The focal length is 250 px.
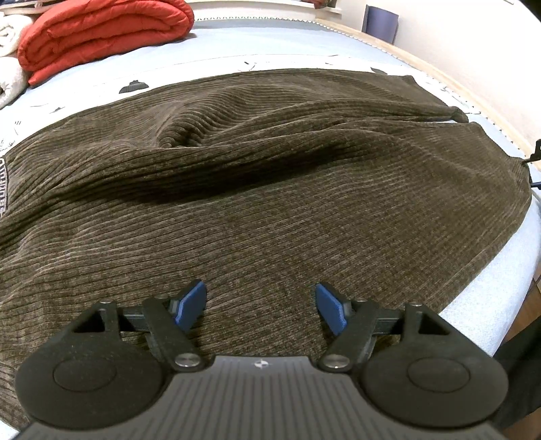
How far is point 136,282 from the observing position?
0.14 metres

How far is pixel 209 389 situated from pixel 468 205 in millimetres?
311

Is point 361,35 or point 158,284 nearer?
point 158,284

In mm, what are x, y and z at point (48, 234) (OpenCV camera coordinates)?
(-178, 7, 153)

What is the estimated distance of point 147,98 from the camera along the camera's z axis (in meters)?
0.30

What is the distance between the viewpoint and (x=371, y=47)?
0.81m

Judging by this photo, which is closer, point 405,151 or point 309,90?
point 405,151

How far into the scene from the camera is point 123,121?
10.43 inches

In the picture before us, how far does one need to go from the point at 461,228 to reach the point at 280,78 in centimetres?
36.0

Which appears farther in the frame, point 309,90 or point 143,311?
point 309,90

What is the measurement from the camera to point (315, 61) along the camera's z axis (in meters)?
0.51

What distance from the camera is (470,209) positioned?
21.7 cm

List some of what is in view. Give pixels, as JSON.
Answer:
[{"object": "folded red quilt", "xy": [101, 30]}, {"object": "white blanket", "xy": [8, 68]}, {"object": "purple bin", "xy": [382, 20]}]

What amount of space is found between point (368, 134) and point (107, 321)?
264 mm

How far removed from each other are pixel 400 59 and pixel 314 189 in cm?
101.3

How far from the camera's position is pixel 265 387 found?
2.03 inches

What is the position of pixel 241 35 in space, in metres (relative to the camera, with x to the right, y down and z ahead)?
(-0.071, -0.639, 0.666)

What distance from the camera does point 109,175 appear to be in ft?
0.54
